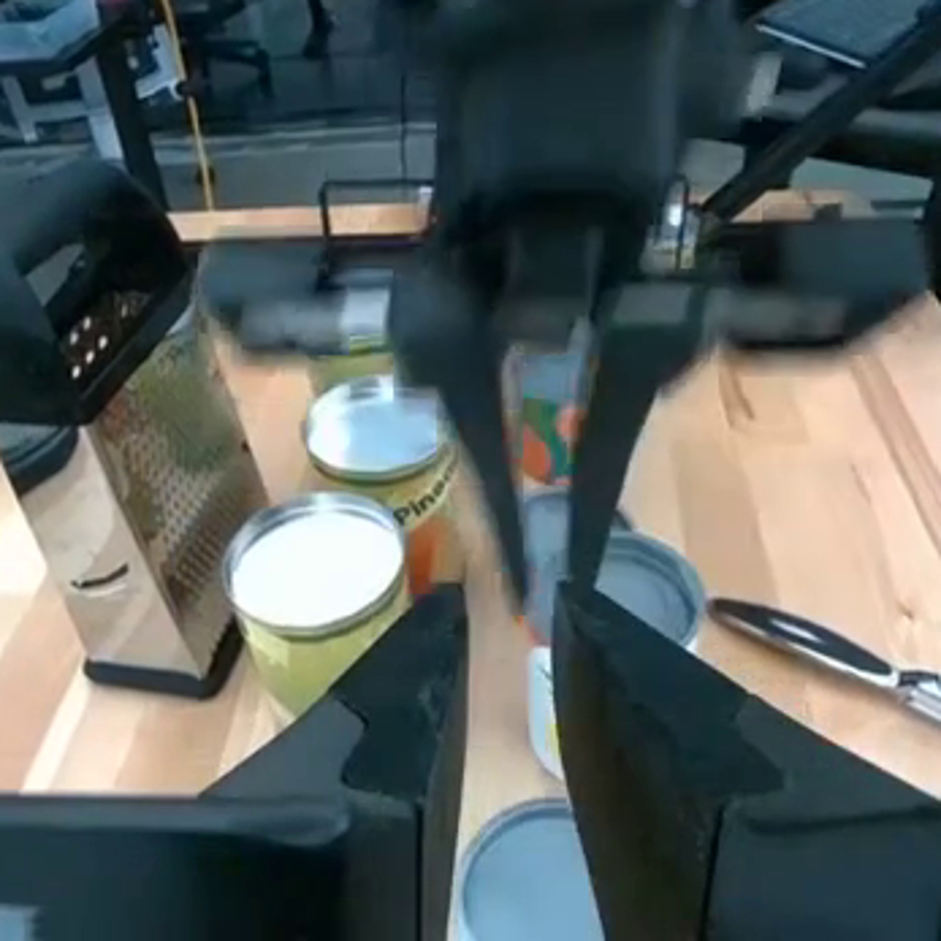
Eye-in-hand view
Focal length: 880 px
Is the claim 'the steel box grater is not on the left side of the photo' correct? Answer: no
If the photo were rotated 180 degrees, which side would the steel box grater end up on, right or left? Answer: right
